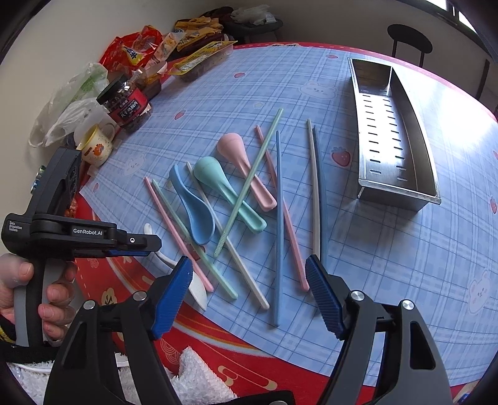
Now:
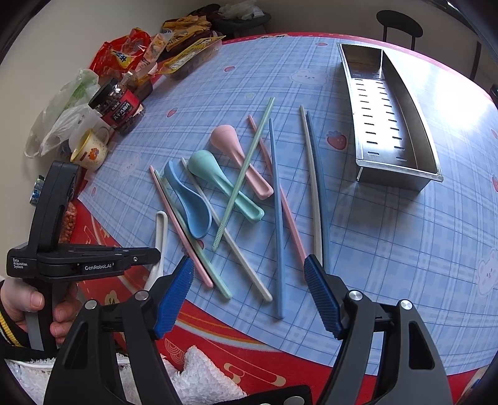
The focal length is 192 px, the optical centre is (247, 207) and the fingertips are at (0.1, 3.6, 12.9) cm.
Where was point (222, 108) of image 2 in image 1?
[230, 115]
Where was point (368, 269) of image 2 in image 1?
[362, 284]
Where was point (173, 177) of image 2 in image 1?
[178, 181]
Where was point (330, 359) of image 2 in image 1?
[321, 367]
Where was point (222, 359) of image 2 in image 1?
[216, 361]
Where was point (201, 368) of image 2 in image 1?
[198, 372]
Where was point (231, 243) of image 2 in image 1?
[232, 251]
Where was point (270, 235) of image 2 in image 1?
[270, 246]
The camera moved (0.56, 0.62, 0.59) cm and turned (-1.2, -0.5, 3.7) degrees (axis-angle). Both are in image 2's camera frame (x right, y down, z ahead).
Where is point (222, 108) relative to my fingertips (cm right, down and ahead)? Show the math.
Match in image 1: (230, 115)
Lens distortion: too large to triangulate
Depth by eye ≈ 28.9 cm
Right of the camera ≈ -4.3 cm
Down from the camera ≈ -16.4 cm
Offset = (right, down, depth) − fingertips = (-4.3, -16.4, 28.9) − (0.1, 3.6, 12.9) = (-4.4, -20.0, 16.0) cm
Is that point where the fingertips would close? no
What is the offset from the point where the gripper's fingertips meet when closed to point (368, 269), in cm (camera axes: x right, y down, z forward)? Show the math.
Match in image 1: (362, 284)
Lens distortion: too large to triangulate
Depth by eye ≈ 14.3 cm
Right of the camera ≈ 11.0 cm
Down from the camera ≈ 5.7 cm
Offset = (right, down, depth) − fingertips = (11.0, 5.7, 14.3) − (0.1, 3.6, 12.9) = (10.9, 2.1, 1.4) cm
Is that point where the fingertips would close? no
